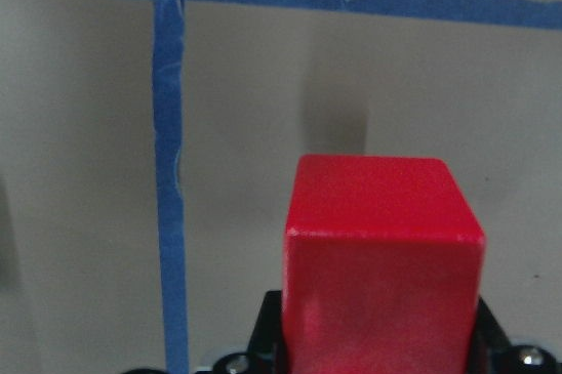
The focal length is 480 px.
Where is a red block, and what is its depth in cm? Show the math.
Position in the image: (386, 239)
Edge pixels: (284, 267), (479, 274)
Size in pixels = sqrt((479 - 284)**2 + (274 - 267)**2) = 195 px
Actual size ~ 4.9 cm
Distance from the camera = focal length * actual size / size in pixels = 480 * 4.9 / 195 = 12.1 cm
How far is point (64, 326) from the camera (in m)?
0.201
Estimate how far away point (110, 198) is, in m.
0.181
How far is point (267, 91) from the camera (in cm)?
16.9
